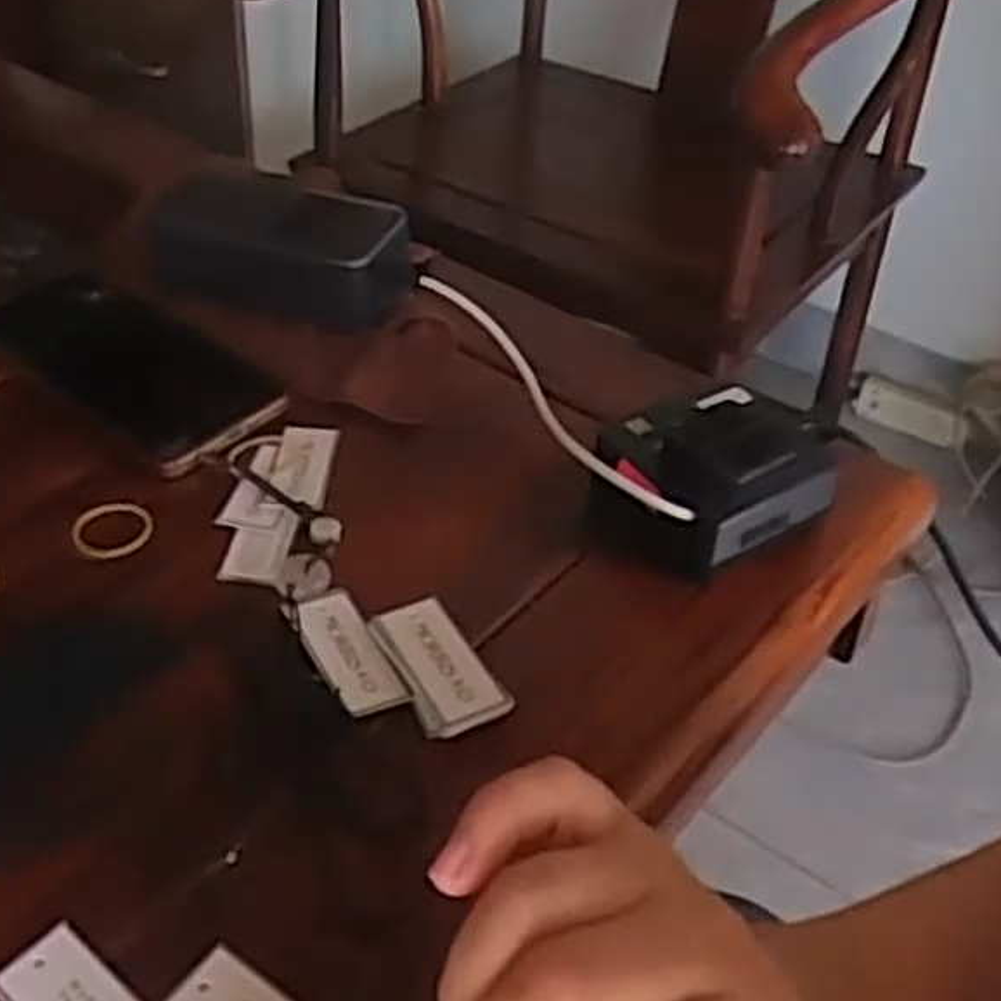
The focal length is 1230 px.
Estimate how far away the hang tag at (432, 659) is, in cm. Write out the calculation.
Endpoints: (409, 604), (475, 728)
Physical size ≈ 5.1 cm
Apparent size = √((475 - 409)² + (728 - 604)²) = 140 px
Depth = focal length × physical size / apparent size = 1230 × 5.1 / 140 = 44.8 cm
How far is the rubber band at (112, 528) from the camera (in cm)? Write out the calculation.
Endpoints: (70, 532), (153, 532)
Physical size ≈ 3.4 cm
Apparent size = 153 - 70 = 83 px
Depth = focal length × physical size / apparent size = 1230 × 3.4 / 83 = 50.4 cm
